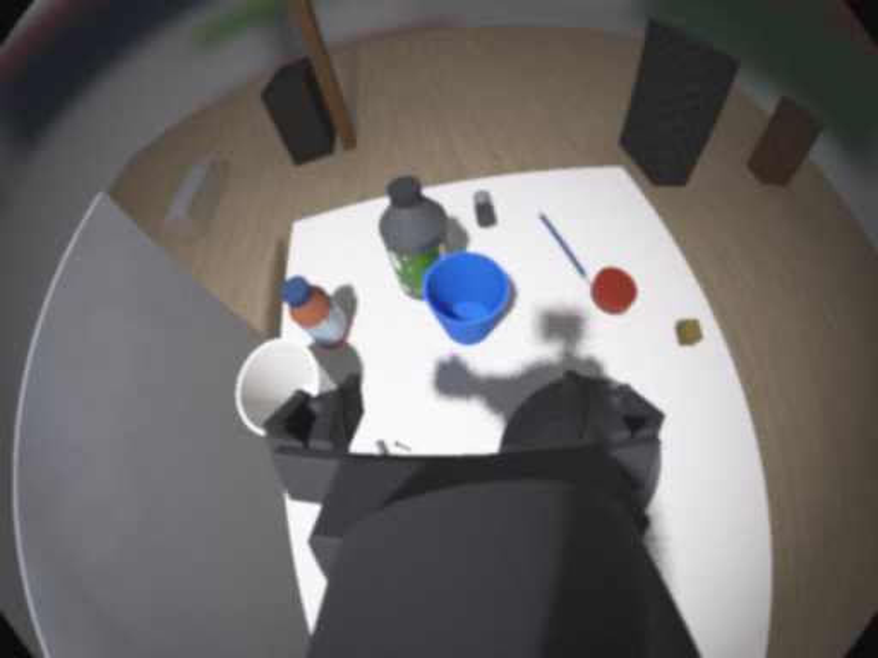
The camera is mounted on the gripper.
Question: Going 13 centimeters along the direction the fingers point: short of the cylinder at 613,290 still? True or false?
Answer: True

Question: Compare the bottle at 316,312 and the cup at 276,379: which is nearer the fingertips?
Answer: The bottle

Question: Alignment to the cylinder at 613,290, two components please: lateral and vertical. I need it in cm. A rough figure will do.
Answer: 18 centimeters right, 2 centimeters up

